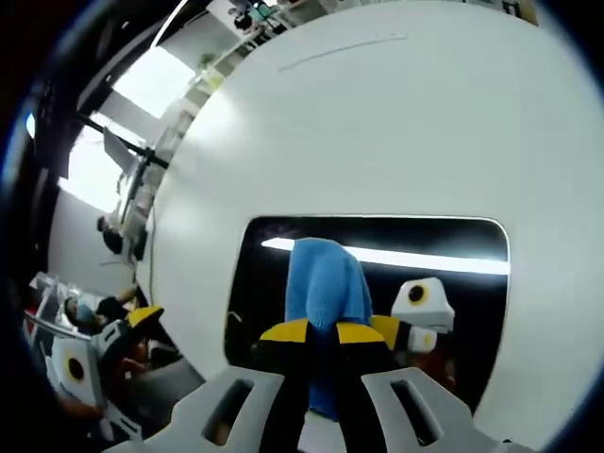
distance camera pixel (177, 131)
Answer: ~131.8 inches
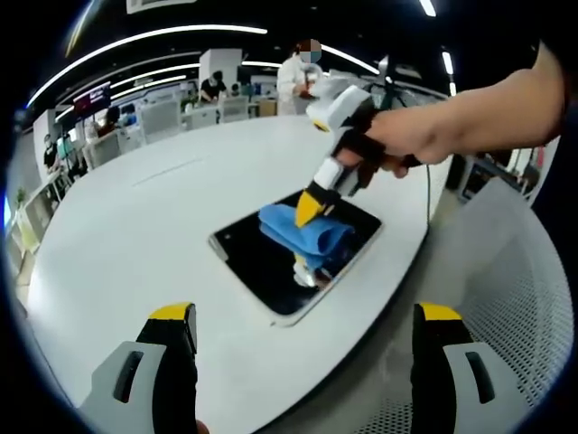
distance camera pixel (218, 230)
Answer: ~10.7 inches
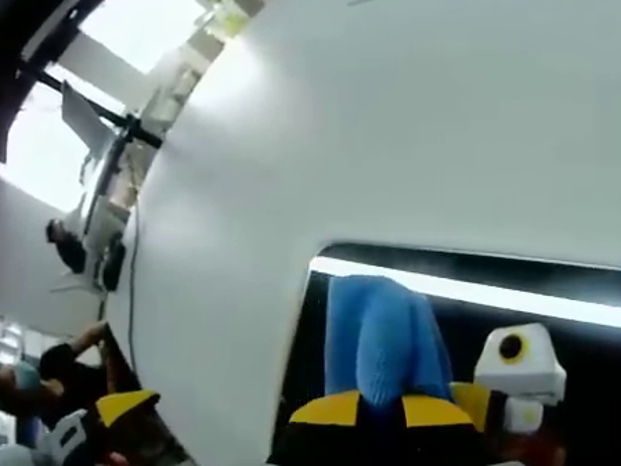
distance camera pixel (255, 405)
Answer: ~6.8 inches
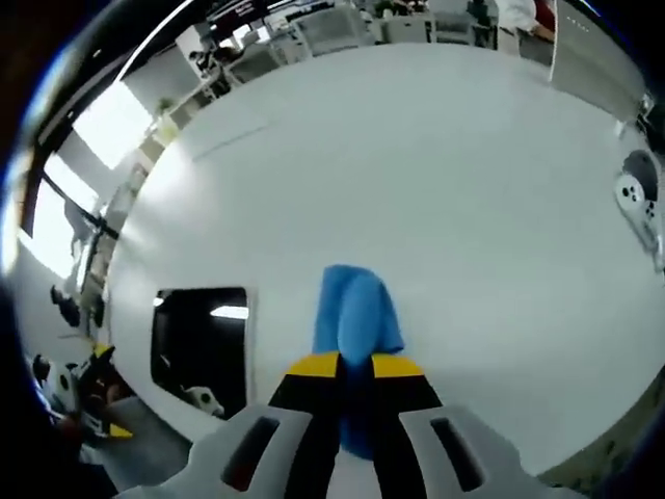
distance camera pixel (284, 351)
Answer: ~7.5 inches
